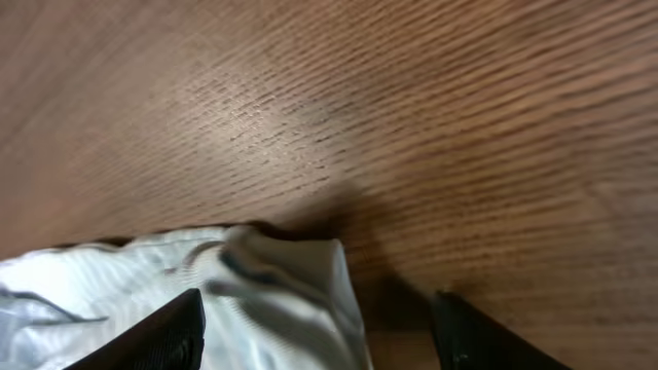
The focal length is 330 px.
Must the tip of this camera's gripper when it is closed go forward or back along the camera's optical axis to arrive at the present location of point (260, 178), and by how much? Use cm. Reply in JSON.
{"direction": "forward", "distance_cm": 2.0}

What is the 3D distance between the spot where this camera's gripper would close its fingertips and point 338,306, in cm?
1.3

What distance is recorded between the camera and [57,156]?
16.3 centimetres

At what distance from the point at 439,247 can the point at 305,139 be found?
0.05 metres

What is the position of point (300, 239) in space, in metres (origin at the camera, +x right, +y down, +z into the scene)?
(-0.009, 0.019, 0.115)

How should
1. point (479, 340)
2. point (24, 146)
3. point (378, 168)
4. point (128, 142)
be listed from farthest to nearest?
point (24, 146), point (128, 142), point (378, 168), point (479, 340)

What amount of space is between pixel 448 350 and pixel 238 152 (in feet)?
0.29

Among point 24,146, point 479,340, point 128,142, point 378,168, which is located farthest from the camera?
point 24,146

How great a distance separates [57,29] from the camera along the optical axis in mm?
136

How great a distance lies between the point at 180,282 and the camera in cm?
13.6

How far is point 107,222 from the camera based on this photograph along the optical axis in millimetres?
161

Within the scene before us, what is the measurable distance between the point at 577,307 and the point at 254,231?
98 mm

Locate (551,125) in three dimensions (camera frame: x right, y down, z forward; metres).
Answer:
(0.052, -0.013, 0.076)

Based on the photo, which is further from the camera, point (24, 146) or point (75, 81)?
point (24, 146)

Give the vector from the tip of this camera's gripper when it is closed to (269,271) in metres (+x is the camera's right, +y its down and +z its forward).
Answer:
(-0.019, -0.005, 0.018)

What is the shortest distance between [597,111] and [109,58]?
0.16 m

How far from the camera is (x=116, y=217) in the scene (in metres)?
0.16

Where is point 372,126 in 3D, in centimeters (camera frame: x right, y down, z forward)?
(1.3, -1.6, 9.3)

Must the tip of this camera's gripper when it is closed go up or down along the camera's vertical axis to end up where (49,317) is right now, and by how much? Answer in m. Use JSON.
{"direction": "down", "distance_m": 0.046}

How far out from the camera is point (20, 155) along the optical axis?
17.7 centimetres

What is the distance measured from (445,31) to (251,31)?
0.184 ft

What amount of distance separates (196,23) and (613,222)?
0.420ft

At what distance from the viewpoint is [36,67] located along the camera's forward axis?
0.490ft

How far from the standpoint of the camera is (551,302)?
87mm

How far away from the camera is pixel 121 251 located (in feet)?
0.51

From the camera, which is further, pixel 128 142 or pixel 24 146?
pixel 24 146

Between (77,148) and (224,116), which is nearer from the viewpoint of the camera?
(224,116)
